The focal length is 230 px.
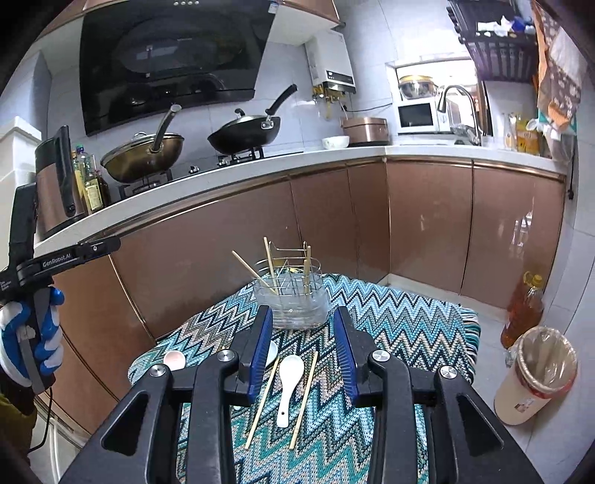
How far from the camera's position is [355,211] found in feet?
3.147

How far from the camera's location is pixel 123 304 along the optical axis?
0.448m

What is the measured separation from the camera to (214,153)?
1.047 meters

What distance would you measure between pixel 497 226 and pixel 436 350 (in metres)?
0.754

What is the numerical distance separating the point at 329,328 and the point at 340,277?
0.635 ft

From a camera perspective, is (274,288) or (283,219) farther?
(283,219)

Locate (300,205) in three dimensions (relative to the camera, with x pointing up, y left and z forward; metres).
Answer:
(0.162, 0.008, 0.758)

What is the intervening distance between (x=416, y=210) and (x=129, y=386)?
137.8 cm

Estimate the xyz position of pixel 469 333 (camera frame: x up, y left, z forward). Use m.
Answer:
(-0.155, -0.324, 0.340)

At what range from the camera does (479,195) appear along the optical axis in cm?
73.4

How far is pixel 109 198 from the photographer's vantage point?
713 mm

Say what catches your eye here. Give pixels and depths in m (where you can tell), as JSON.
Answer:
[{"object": "white ceramic-style soup spoon", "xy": [288, 387], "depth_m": 0.325}, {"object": "zigzag-patterned cloth", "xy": [391, 327], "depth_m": 0.419}, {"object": "pink spoon", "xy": [174, 359], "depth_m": 0.385}, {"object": "clear utensil holder", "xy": [292, 303]}]

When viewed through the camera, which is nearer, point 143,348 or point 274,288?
point 274,288

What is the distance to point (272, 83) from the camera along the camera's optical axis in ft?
3.705

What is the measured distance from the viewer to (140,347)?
0.492 metres

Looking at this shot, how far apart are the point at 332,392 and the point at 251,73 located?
1.316 meters

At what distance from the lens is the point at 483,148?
636 mm

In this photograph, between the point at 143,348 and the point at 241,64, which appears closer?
the point at 143,348
